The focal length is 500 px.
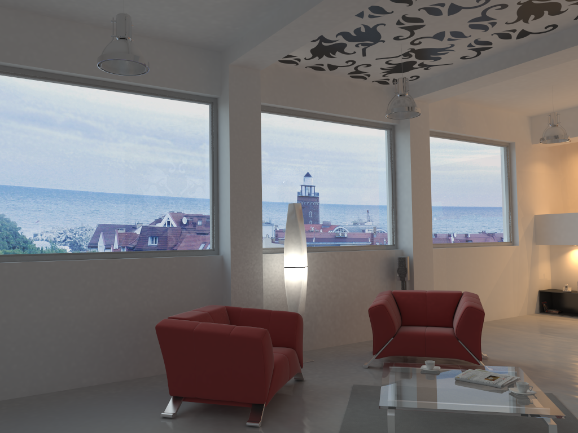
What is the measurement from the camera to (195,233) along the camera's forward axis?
5552mm

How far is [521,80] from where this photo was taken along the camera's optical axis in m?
6.86

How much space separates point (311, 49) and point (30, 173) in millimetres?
3195

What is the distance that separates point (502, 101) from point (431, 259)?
2896 millimetres

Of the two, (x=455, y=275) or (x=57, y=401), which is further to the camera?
(x=455, y=275)

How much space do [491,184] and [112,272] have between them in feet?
21.0

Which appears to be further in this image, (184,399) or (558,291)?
(558,291)

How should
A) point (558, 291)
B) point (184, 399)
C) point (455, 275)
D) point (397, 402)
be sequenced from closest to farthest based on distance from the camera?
point (397, 402) < point (184, 399) < point (455, 275) < point (558, 291)

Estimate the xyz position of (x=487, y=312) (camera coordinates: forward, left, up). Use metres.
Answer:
(8.08, -3.21, -1.55)

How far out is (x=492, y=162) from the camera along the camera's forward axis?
853 cm

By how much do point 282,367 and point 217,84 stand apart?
323 centimetres

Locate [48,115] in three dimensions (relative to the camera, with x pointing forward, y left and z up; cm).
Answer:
(480, 231, 97)

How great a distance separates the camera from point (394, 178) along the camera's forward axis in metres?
7.22

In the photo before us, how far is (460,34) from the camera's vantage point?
5279 millimetres

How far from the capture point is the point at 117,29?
3.81 m

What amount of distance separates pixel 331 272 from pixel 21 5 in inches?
172

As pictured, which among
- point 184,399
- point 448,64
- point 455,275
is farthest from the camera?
point 455,275

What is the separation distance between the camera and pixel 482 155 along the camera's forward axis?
27.6 ft

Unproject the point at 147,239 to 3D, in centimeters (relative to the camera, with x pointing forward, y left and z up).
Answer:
(526, 149, -24)

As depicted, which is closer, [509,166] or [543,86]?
[543,86]

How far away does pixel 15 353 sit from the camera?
4442mm

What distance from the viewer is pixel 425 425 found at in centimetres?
362

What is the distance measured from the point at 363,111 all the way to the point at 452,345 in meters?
3.34
